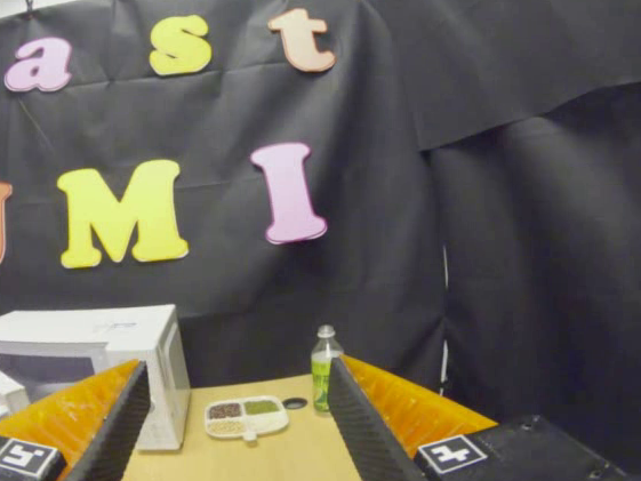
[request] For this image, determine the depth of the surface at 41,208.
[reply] 76.5 centimetres
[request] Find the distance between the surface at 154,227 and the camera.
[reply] 87.6 centimetres
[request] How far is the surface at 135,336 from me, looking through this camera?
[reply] 51.7 centimetres
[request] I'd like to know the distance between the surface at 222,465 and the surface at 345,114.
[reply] 101.6 centimetres
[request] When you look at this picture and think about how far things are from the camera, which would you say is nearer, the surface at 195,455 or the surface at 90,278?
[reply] The surface at 195,455
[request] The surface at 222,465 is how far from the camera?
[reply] 47.6 centimetres
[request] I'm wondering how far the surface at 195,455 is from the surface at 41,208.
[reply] 79.2 centimetres
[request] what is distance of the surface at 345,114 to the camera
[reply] 102.7 centimetres
